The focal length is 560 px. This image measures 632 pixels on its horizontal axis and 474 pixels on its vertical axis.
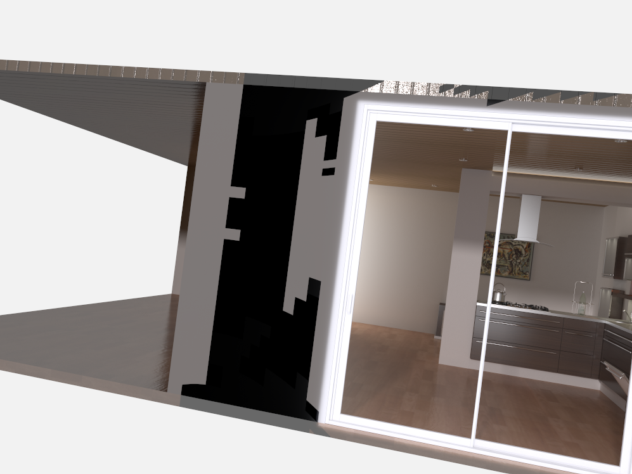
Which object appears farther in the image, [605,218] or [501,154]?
[605,218]

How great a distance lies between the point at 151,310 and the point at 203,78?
538 cm

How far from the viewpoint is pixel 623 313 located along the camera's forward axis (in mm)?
7789

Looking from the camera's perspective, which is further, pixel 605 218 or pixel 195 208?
pixel 605 218

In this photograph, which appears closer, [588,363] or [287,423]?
[287,423]

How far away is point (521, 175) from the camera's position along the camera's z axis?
298 inches

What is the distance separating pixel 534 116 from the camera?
4.25 metres

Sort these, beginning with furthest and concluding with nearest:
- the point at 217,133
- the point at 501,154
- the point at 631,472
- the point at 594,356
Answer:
the point at 594,356 → the point at 501,154 → the point at 217,133 → the point at 631,472

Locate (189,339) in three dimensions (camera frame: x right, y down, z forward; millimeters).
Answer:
(-1085, 882, 4817)

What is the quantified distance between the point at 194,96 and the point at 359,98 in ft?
5.85

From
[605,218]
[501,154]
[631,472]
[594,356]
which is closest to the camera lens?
[631,472]

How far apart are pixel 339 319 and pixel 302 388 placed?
647 millimetres

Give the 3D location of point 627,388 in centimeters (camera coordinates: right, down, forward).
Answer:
(281, 137, 506)

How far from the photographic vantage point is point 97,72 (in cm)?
512

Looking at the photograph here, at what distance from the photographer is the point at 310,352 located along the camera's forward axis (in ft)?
15.0

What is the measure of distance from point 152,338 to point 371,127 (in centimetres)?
413

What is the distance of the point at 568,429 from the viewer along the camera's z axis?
5.23m

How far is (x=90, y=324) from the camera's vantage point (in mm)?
7451

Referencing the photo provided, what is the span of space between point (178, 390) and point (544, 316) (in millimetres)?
4861

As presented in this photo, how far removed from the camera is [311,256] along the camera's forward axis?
181 inches

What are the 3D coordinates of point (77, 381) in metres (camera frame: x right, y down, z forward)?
(-2.14, 1.29, 5.05)

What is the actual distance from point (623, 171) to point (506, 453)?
12.9 ft

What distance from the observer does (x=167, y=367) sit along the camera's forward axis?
5699mm
